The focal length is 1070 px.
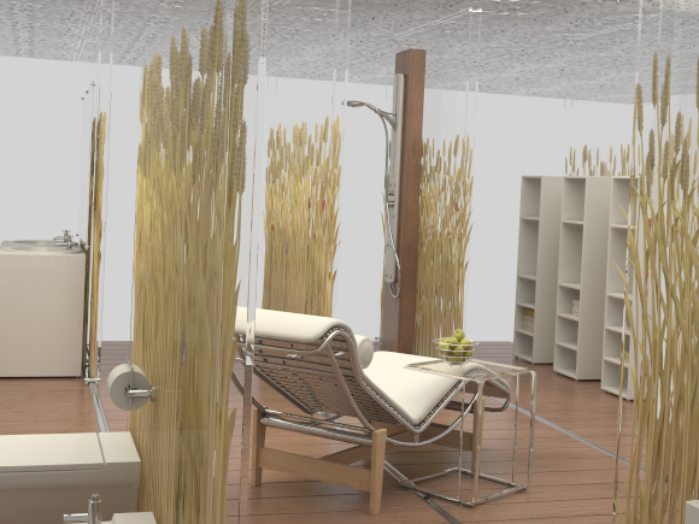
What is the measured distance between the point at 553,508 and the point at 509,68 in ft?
28.0

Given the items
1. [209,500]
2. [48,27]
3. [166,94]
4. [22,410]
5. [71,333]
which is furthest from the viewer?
[48,27]

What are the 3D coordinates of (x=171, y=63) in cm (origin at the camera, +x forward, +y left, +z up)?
(298, 50, 56)

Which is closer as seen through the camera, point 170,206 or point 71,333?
point 170,206

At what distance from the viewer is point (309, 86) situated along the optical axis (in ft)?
21.6

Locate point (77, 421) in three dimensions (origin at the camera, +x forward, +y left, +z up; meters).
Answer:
(5.78, 1.45, -0.85)

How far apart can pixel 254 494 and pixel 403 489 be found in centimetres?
66

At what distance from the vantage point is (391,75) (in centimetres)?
899

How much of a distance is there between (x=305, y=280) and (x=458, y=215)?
4.82ft

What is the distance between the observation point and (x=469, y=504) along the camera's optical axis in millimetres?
4490

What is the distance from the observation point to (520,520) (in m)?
4.35

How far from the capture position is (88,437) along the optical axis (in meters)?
3.64

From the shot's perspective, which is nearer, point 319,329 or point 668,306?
point 668,306

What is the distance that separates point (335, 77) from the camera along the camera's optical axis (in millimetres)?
6054

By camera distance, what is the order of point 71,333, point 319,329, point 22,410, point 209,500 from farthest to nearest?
1. point 71,333
2. point 22,410
3. point 319,329
4. point 209,500

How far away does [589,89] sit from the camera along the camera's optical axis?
27.0 feet

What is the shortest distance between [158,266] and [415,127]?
5263 mm

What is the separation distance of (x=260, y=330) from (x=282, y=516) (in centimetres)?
77

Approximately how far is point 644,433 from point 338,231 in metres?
3.31

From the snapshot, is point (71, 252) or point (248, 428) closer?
point (248, 428)

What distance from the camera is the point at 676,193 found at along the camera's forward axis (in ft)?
9.12

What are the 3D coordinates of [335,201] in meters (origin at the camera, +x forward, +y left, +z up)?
(6.20, 0.08, 0.35)

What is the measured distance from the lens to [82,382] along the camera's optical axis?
686 centimetres
